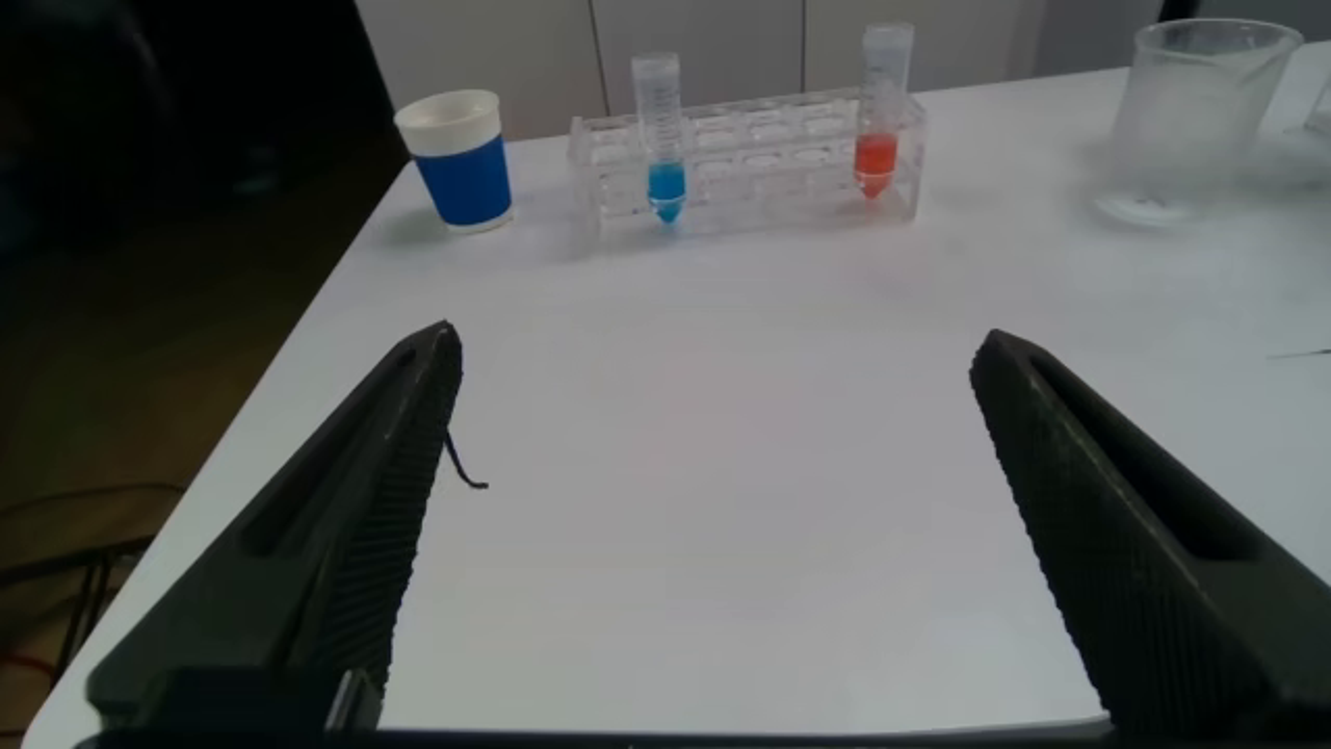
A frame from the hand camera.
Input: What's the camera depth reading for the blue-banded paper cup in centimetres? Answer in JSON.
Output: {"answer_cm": 49.2}
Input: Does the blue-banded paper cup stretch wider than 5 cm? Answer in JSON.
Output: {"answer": true}
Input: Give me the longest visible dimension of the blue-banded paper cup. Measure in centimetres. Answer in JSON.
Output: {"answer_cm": 10.8}
